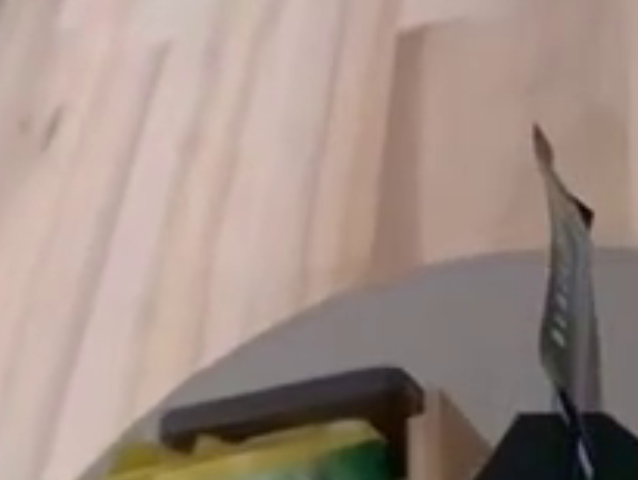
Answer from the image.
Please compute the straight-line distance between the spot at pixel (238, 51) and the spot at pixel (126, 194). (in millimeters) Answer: 78 millimeters.
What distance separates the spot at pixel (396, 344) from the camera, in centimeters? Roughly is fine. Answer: 33 centimeters.
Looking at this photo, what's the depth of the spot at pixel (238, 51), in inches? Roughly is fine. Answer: 18 inches.
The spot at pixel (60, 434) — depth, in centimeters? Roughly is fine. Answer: 37 centimeters.
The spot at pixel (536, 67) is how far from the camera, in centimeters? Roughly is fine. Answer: 37 centimeters.
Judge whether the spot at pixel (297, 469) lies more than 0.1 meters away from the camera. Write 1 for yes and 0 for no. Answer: 1
